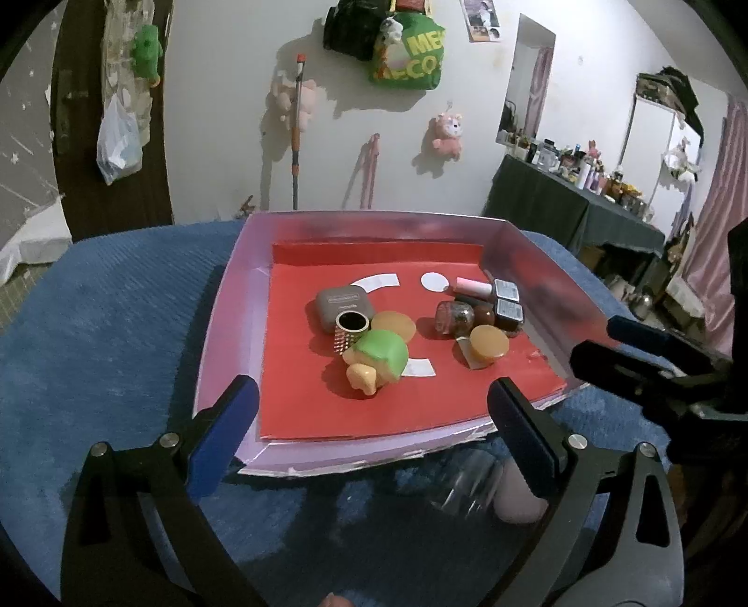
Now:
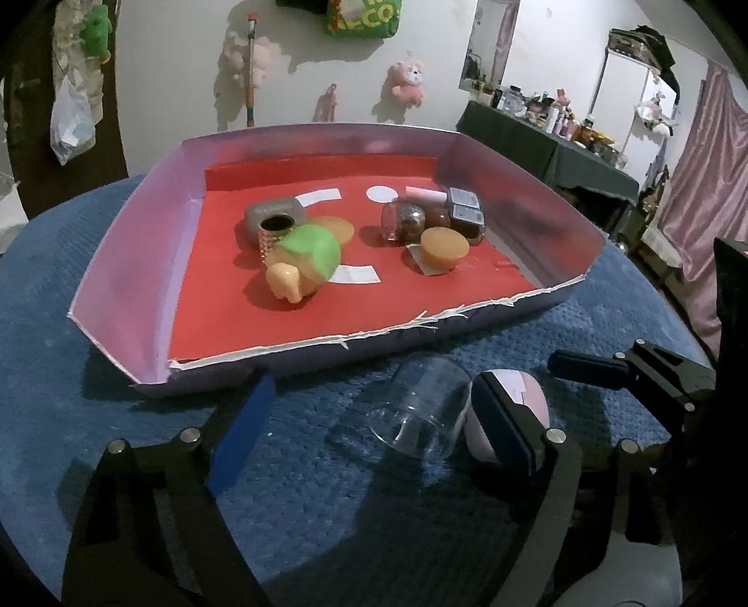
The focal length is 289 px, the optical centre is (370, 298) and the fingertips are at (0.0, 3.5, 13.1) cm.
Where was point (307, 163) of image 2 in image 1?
[367, 246]
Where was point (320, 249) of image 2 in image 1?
[393, 354]
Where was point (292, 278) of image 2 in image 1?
[370, 377]
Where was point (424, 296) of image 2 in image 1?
[471, 393]
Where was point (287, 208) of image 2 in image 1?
[355, 299]
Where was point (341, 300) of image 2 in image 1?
[406, 393]
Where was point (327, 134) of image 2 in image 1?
[385, 219]
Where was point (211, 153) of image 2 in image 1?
[278, 228]
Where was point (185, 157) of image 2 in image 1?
[255, 230]
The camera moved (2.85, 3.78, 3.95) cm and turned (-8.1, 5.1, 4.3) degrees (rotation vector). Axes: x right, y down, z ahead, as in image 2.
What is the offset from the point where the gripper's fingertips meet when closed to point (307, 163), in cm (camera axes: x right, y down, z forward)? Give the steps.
In image 1: (367, 246)
Lens distortion: too large to triangulate
Depth by eye ≈ 26.4 cm
Right of the camera ≈ -6.4 cm
Down from the camera ≈ -13.6 cm
Offset = (right, down, depth) - fingertips = (-6.4, -13.6, 26.4) - (0.0, 3.5, 13.1) = (-6.4, -17.1, 13.3) cm
Between the fingers? no
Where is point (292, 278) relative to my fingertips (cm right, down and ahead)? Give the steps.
In image 1: (370, 377)
Lens distortion: small
Without the rotation = (370, 377) rotated by (8.1, -5.1, -4.3) degrees = (349, 335)
Parallax in x = 349 - 292 = 57 px
Pixels from centre = 349 - 370 = -21 px
Depth = (focal length × move right - pixels from centre × move ahead) / parallax = (289 × 2.85 - (-21) × 3.95) / 57 = (823.65 - (-82.95)) / 57 = 906.6 / 57 = 15.9 cm
Right of the camera = (x - centre x) × depth / focal length = (292 - 370) × 15.9 / 289 = -4.3 cm
Down from the camera = (y - centre y) × depth / focal length = (278 - 298) × 15.9 / 289 = -1.1 cm
Offset = (right, down, depth) - fingertips = (-4.3, -1.1, 15.9) - (0.0, 3.5, 13.1) = (-4.3, -4.6, 2.8) cm
Between the fingers? no
